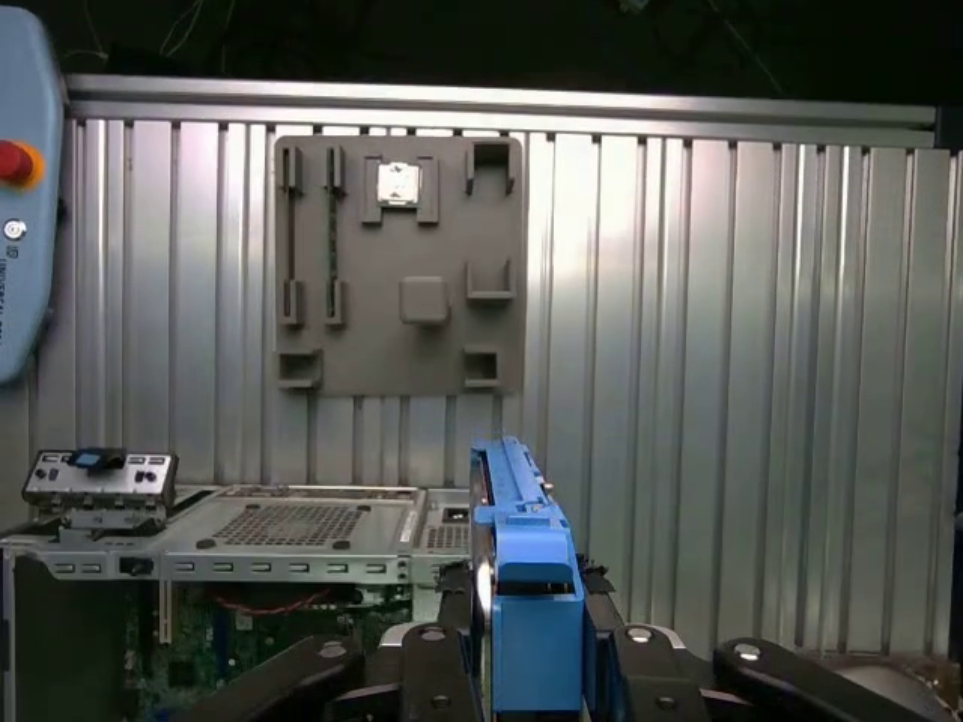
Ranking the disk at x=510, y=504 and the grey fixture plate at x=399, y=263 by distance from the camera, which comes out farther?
It would be the grey fixture plate.

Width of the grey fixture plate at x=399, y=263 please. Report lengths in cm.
Close to 20.5 centimeters.

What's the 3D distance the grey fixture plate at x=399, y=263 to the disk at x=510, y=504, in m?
Approximately 0.359 meters.

